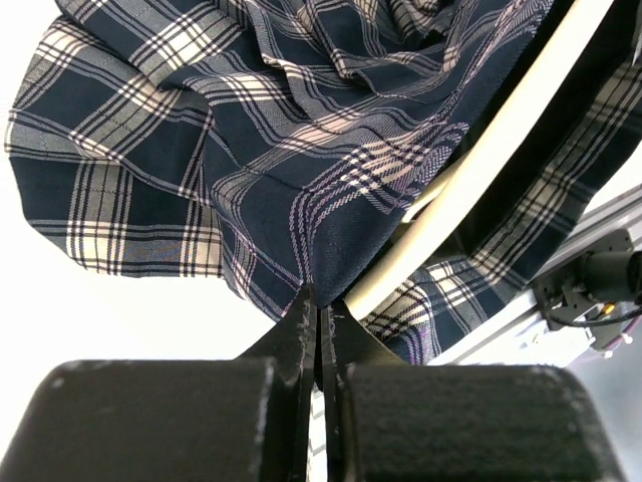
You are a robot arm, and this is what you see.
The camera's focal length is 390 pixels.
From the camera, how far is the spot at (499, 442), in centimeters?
3.0
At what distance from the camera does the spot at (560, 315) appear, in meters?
0.477
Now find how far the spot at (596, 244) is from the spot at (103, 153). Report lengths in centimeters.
58.3
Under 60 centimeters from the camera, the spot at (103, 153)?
yes
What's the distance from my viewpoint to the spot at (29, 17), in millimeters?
298
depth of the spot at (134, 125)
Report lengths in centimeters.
26.0
